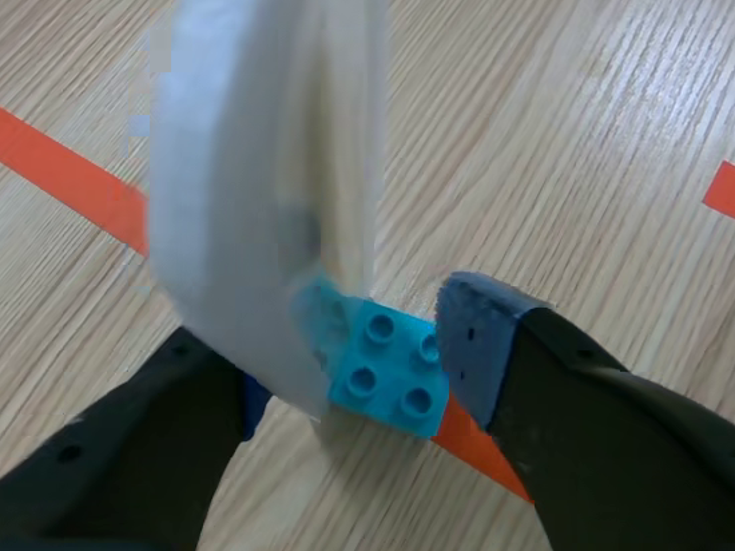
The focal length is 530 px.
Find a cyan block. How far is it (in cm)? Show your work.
Position in the image: (378, 355)
Edges: (349, 410), (389, 307)
Apparent size = √((389 − 349)² + (410 − 307)²) = 110 px
True size ≈ 3.1 cm
Depth = focal length × true size / apparent size = 530 × 3.1 / 110 = 14.9 cm
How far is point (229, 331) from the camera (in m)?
0.089
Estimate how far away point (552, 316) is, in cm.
10.5
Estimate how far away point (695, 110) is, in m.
0.189
